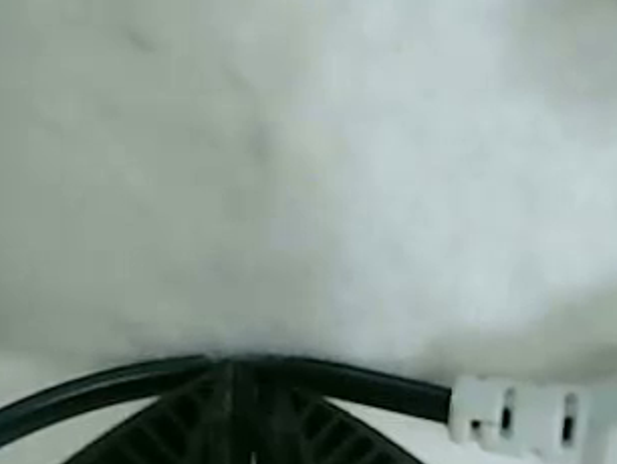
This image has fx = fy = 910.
What distance separates the tabletop @ (47,41) from the camera? 12.3 cm
In this picture, how far from the camera is the spot at pixel (222,150)? 13.0 cm
Say which is more distant from the camera: the spot at pixel (41,356) or the spot at pixel (557,85). the spot at pixel (41,356)
More than 9.3 cm between the camera and the spot at pixel (313,275)? Yes or no? yes
i need the depth for the spot at pixel (335,251) 13.8 cm
how far away is the spot at pixel (474,57) from the spot at pixel (222,150) 3.7 cm
Can you measure the spot at pixel (335,251) to the tabletop @ (47,41)? 5.0 cm
